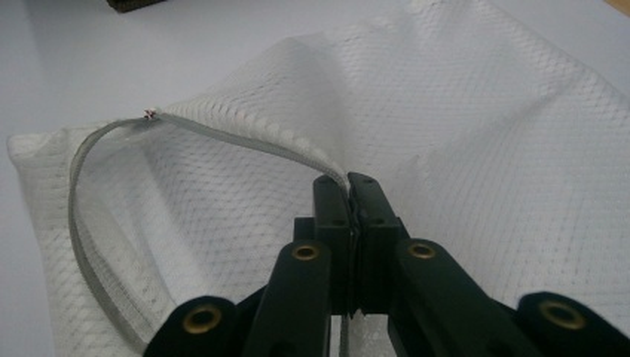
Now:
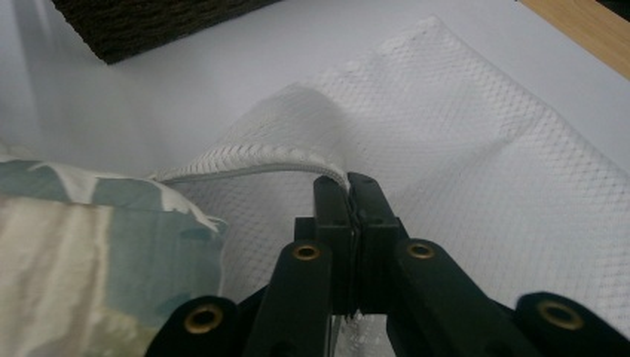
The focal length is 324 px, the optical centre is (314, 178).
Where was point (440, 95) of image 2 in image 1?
[473, 55]
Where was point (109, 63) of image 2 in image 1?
[120, 11]
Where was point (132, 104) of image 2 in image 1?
[145, 54]
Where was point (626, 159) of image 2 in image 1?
out of view
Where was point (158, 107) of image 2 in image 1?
[173, 57]
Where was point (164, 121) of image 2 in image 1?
[179, 71]
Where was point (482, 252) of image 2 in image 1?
[527, 208]
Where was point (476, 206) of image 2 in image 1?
[517, 162]
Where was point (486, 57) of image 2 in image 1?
[518, 21]
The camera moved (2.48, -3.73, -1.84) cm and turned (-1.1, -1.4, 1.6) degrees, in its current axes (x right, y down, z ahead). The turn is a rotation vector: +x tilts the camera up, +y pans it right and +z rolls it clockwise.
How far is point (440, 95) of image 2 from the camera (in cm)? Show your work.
In image 1: (473, 55)
Lens distortion: small
With the camera's turn undone = (473, 55) rotated by (1.1, 1.4, -1.6) degrees = (481, 42)
Shift in y = 42 - 95 = -53 px
Pixels from centre = 42 - 178 = -136 px
Depth = (focal length * move down - pixels from centre * move ahead) / shift = (324 * (-3.73) - (-136) * (-1.84)) / (-53) = (-1208.52 - 250.24) / (-53) = -1458.76 / (-53) = 27.5 cm
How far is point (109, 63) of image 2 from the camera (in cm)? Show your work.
In image 1: (120, 11)
Lens distortion: small
With the camera's turn undone = (120, 11) rotated by (1.1, 1.4, -1.6) degrees = (124, 11)
Shift in y = 11 - 63 = -52 px
Pixels from centre = 11 - 178 = -167 px
Depth = (focal length * move down - pixels from centre * move ahead) / shift = (324 * (-3.73) - (-167) * (-1.84)) / (-52) = (-1208.52 - 307.28) / (-52) = -1515.8 / (-52) = 29.1 cm
